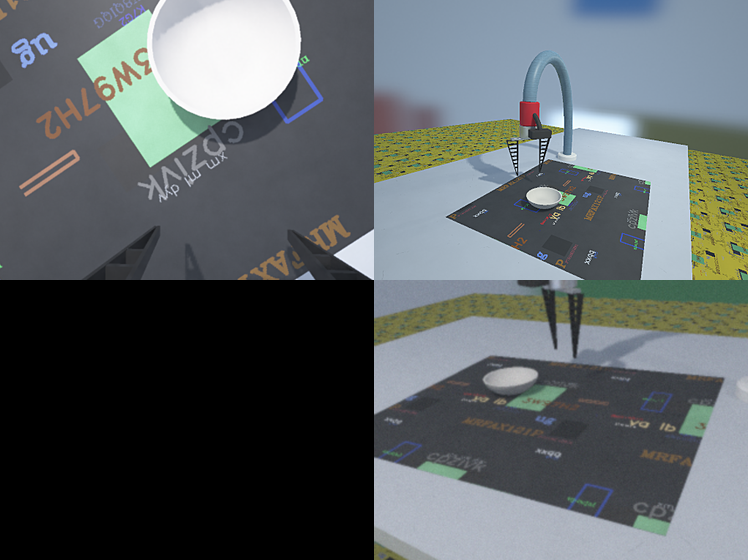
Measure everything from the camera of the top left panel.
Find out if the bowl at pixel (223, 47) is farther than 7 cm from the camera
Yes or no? yes
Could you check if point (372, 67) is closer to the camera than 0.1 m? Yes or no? no
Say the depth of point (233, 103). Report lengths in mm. 160 mm
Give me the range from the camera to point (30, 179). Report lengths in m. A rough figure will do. 0.19 m
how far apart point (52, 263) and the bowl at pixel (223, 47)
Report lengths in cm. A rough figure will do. 21 cm
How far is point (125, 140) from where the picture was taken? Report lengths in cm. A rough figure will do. 18 cm
